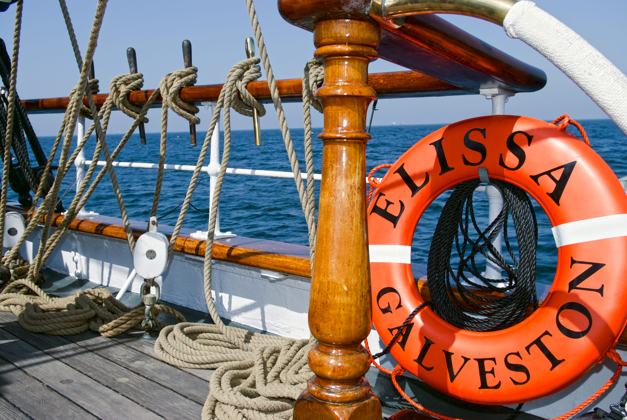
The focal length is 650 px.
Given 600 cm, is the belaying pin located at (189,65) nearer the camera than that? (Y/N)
Y

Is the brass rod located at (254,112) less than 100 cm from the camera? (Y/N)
N

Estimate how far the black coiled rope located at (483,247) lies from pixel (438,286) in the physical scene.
22 cm

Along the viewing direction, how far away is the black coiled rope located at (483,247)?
197 cm

